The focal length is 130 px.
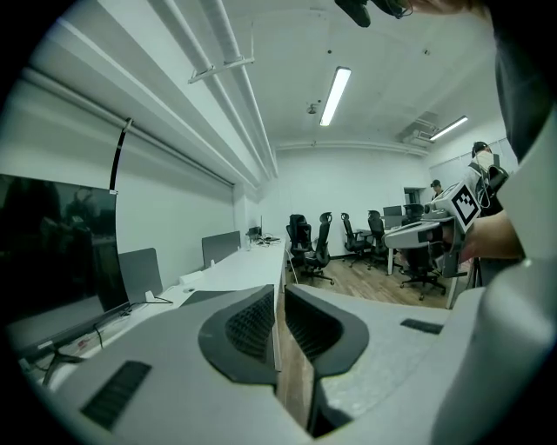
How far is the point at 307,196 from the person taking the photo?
3.106m

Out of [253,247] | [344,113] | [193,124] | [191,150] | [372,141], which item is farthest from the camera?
[372,141]

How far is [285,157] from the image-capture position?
3.158m

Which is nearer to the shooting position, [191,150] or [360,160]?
[191,150]

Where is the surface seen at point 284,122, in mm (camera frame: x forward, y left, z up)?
(2569, -115, 2227)

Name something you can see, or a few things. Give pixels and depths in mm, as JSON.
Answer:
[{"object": "mat", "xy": [203, 295], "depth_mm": 548}]

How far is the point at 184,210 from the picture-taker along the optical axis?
42.04 inches

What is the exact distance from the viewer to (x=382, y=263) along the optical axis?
7.404ft

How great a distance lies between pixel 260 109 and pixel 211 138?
1707mm

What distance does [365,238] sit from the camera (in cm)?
242.4

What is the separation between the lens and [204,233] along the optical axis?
134.7cm

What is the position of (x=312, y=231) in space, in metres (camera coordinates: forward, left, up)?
(3.080, -0.807, -0.245)

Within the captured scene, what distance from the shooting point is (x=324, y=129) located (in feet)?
9.195

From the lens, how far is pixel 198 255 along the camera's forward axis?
1.210m

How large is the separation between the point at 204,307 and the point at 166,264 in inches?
44.48

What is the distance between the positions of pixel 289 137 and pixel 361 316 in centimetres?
345.6

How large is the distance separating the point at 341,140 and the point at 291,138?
121.5cm
